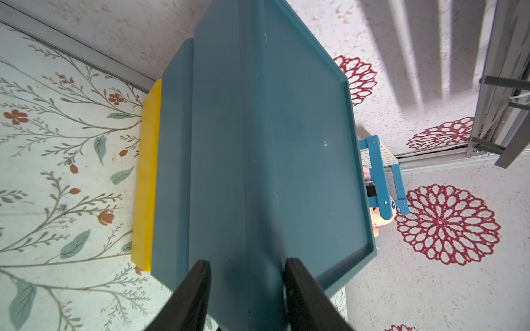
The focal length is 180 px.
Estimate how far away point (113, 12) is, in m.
0.219
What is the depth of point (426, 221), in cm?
57.6
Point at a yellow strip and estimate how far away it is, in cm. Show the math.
Position in the image: (146, 177)
Edges: (140, 269), (151, 89)
Apparent size = √((151 − 140)² + (269 − 89)²) = 180 px
Actual size ≈ 19.4 cm
Depth = focal length × actual size ÷ apparent size = 180 × 19.4 ÷ 180 = 19.4 cm
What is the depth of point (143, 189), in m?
0.212
